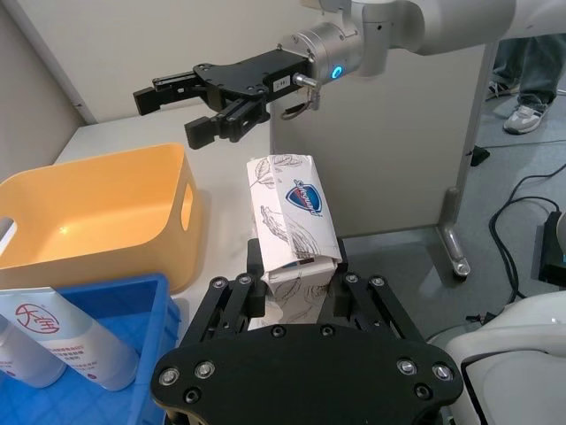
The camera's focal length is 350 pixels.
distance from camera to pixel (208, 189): 629mm
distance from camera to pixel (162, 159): 498mm
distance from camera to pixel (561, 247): 1188mm
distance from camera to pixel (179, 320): 430mm
